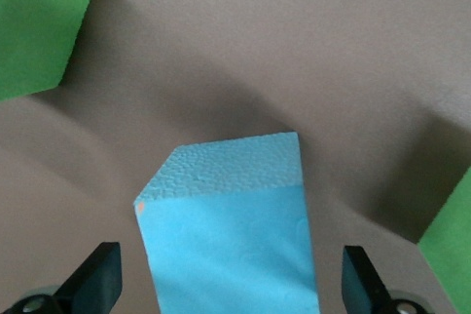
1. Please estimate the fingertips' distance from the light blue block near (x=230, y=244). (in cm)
4.0 cm
